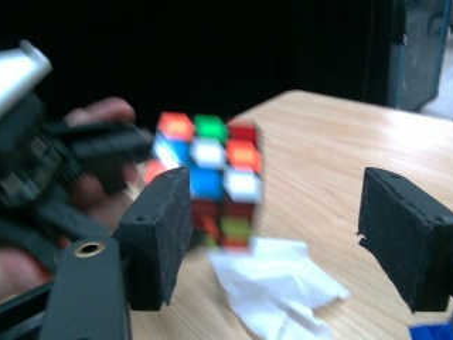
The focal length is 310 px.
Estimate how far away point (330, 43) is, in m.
1.326
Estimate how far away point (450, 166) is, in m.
0.375
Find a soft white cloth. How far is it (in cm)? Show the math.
Position in the image: (278, 286)
Opposite edges: (225, 289), (346, 289)
Size in the image = 346 - 225 = 121 px
Physical size ~ 10.6 cm
Depth = focal length * physical size / size in the image = 310 * 10.6 / 121 = 27.2 cm
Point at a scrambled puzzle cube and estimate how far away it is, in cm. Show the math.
Position in the image: (207, 145)
Opposite edges: (148, 165), (261, 191)
Size in the image = sqrt((261 - 148)**2 + (191 - 165)**2) = 116 px
Physical size ~ 5.9 cm
Depth = focal length * physical size / size in the image = 310 * 5.9 / 116 = 15.8 cm
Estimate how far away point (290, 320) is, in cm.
24.6
